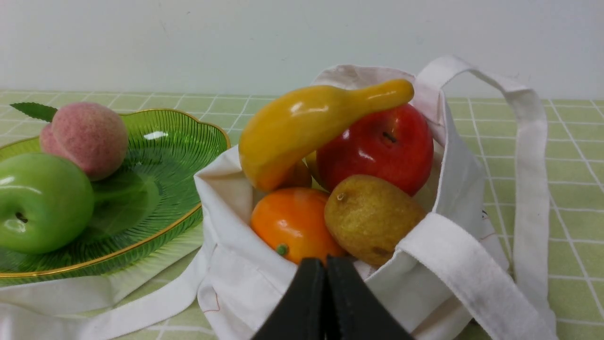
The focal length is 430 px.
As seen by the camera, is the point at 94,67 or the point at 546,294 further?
the point at 94,67

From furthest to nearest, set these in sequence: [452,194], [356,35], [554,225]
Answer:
[356,35], [554,225], [452,194]

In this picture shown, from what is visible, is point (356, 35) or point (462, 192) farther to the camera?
point (356, 35)

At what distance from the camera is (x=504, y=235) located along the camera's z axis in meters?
0.344

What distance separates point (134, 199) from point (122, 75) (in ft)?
0.845

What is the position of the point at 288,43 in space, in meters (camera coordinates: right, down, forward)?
(-0.017, -0.157, 0.514)

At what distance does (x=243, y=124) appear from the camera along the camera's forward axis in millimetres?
506

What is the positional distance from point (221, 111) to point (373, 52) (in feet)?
0.656

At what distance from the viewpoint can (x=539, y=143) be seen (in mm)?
355

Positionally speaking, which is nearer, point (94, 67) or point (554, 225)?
point (554, 225)

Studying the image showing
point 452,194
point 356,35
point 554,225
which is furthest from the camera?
point 356,35

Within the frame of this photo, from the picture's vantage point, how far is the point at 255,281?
0.801 feet

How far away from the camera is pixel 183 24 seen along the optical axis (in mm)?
519

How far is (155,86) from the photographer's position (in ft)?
1.919

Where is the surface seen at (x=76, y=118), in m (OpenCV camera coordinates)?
(-0.197, -0.048, 0.374)

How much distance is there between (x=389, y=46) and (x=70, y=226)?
1.237 ft

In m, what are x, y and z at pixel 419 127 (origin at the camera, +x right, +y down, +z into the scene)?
(0.077, -0.030, 0.281)

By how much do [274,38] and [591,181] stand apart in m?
0.362

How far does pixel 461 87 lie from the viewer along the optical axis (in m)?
0.528

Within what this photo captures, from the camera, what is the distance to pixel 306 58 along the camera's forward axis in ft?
1.719

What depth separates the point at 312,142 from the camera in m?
0.236

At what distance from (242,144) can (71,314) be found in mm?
165

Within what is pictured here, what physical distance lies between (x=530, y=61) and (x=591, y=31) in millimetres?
64
